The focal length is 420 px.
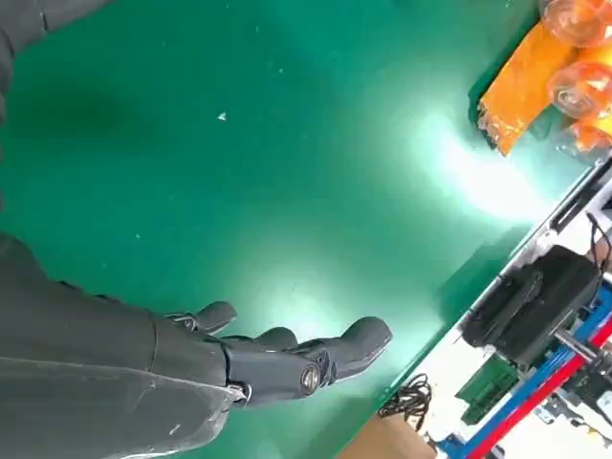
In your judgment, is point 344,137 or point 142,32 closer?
point 142,32

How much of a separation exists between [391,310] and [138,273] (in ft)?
1.305

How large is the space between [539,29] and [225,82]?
1.112 ft

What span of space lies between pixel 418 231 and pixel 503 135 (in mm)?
142

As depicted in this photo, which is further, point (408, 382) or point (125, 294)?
point (408, 382)

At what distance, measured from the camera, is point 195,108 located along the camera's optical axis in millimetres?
236

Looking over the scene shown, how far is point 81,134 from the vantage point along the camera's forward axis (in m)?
0.205

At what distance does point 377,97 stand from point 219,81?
0.139m

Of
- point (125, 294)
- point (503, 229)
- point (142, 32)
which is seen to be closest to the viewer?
point (142, 32)

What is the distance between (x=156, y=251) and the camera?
277mm

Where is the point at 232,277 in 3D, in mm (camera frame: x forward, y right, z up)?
(339, -61, -40)

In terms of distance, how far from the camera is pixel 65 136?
7.89 inches

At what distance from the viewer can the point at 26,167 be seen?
0.197m

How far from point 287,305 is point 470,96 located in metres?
0.271

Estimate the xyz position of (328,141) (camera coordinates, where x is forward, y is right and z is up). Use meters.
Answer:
(0.319, 0.017, 0.068)

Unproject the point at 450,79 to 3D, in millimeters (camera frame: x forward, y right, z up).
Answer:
(372, 128, 133)

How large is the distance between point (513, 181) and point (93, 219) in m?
0.550

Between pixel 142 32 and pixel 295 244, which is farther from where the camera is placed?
pixel 295 244

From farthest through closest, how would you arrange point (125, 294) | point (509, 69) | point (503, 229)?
point (503, 229), point (509, 69), point (125, 294)

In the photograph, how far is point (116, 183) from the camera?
231mm

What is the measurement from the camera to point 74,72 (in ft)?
0.616

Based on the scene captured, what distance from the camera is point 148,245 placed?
0.269 metres

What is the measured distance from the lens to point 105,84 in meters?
0.199
